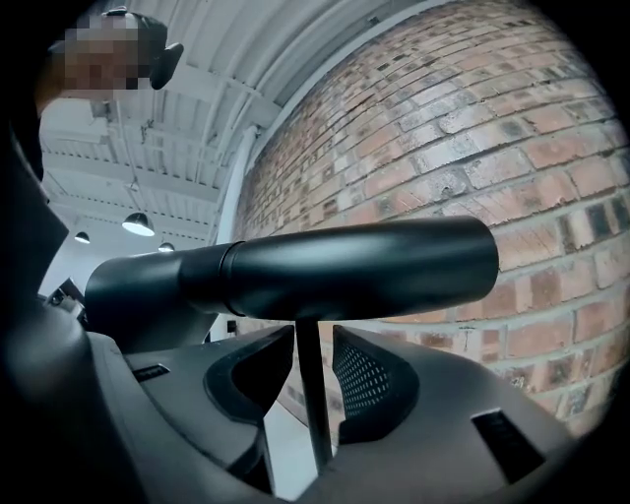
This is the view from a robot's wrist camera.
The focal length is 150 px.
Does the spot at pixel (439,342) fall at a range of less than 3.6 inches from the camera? no
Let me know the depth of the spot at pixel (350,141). 378 millimetres or so.
